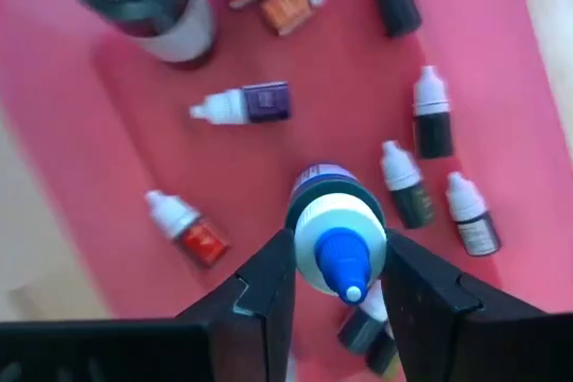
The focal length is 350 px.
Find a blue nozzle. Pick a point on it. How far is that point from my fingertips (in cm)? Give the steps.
Where the fingertips would meet: pixel (345, 250), depth ≈ 10.9 cm
Blue nozzle: pixel (342, 250), depth ≈ 8.9 cm
Forward = object depth - fingertip depth = 8.9 - 10.9 = -2.0 cm
Right of the fingertips ≈ -0.3 cm
Down from the fingertips ≈ -0.3 cm
Straight-line distance = sqrt(forward^2 + right^2 + down^2) = sqrt((-2.0)^2 + (-0.3)^2 + (-0.3)^2) = 2.0 cm
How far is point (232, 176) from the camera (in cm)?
18.9
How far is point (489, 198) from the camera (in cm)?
20.2
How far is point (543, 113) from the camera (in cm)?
19.9
